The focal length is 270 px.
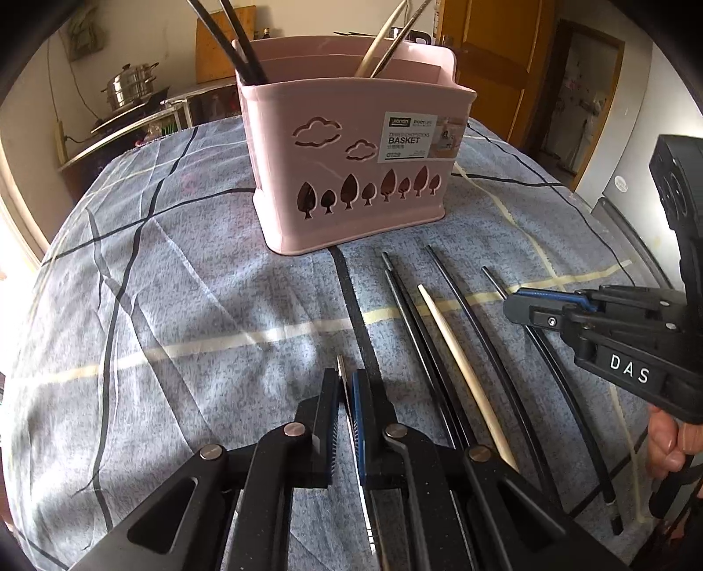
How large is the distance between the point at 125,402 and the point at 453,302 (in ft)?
0.668

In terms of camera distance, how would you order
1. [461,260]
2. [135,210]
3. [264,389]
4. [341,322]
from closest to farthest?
1. [264,389]
2. [341,322]
3. [461,260]
4. [135,210]

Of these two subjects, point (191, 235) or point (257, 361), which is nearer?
point (257, 361)

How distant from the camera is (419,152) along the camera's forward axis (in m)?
0.150

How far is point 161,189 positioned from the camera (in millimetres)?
223

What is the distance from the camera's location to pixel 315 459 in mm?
68

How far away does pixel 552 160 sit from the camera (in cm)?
223.4

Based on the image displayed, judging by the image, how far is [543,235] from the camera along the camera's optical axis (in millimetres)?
203

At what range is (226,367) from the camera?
0.125 m

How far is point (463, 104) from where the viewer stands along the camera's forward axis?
0.411 ft

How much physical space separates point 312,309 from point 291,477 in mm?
96

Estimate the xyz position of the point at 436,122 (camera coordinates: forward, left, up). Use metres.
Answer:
(0.133, -0.055, 0.116)

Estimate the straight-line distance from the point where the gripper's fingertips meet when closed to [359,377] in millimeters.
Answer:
19

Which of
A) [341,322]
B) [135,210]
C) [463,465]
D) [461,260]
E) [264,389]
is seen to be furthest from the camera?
[135,210]

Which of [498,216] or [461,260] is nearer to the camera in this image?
[461,260]

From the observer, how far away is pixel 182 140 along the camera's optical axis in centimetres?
31.8

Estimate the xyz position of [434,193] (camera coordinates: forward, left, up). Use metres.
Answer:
(0.187, -0.066, 0.088)

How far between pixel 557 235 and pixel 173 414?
342 millimetres

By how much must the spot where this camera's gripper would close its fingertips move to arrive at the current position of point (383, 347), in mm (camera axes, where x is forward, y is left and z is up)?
(7, -18, 14)

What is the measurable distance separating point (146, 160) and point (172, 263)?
0.977 feet

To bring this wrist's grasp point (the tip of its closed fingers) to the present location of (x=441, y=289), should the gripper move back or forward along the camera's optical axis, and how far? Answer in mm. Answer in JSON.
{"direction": "forward", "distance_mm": 31}

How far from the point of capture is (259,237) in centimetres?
18.0

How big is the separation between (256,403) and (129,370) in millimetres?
86

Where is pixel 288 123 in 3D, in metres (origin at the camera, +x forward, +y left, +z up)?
(0.107, 0.029, 0.089)

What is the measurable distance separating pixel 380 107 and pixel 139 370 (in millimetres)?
198

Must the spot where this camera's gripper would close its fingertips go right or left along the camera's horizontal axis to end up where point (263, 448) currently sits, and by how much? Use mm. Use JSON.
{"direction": "left", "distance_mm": 24}

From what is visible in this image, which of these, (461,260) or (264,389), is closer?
(264,389)
